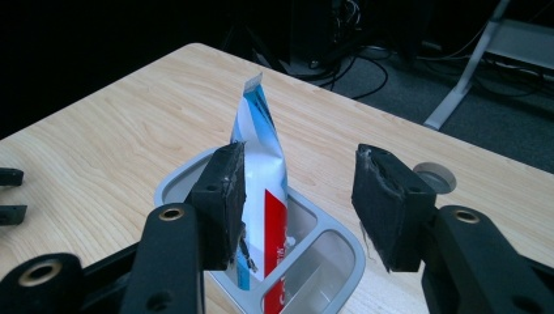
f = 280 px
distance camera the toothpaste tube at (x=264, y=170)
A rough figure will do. I'd estimate 18 centimeters.
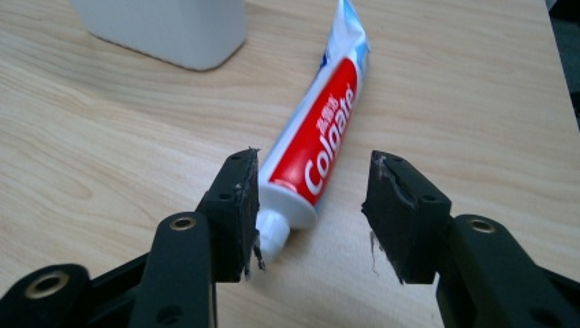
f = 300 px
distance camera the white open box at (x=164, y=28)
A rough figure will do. I'd estimate 21 centimeters.
